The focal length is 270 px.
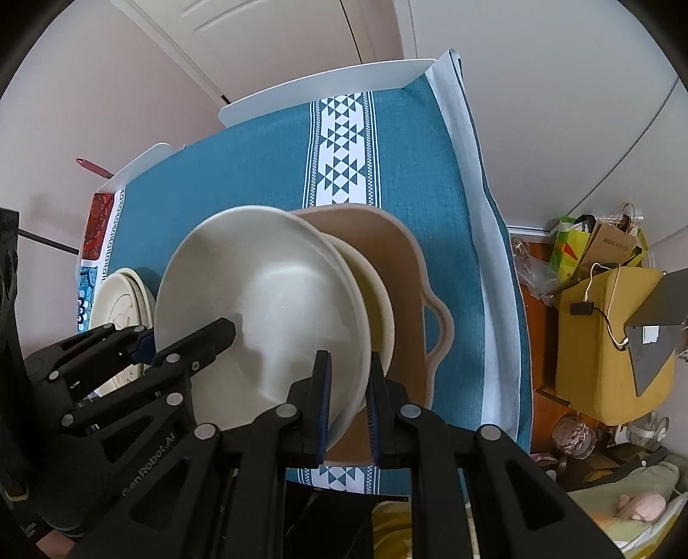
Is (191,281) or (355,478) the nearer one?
(191,281)

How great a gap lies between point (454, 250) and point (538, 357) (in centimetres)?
75.9

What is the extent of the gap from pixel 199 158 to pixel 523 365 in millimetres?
397

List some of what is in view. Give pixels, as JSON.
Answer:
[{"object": "brown paper bag", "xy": [613, 243]}, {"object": "tan baking dish", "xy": [404, 267]}]

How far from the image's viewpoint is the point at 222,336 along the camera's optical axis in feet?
0.411

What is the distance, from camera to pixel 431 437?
61mm

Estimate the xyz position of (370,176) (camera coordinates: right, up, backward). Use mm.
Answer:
(24, 96, -212)

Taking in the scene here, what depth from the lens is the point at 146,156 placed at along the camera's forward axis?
0.303 meters

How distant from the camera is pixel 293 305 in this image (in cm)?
14.0

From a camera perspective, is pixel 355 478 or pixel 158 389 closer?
pixel 158 389

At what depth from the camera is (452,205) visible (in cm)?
18.8

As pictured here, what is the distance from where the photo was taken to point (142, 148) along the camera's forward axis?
738 mm

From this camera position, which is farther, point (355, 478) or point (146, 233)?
point (146, 233)

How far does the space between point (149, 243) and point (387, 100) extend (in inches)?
13.45

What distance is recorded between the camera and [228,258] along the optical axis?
128 millimetres

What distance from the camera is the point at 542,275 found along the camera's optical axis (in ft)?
2.120

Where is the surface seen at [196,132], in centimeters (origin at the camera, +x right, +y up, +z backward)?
(-74.1, 79.0, -101.9)
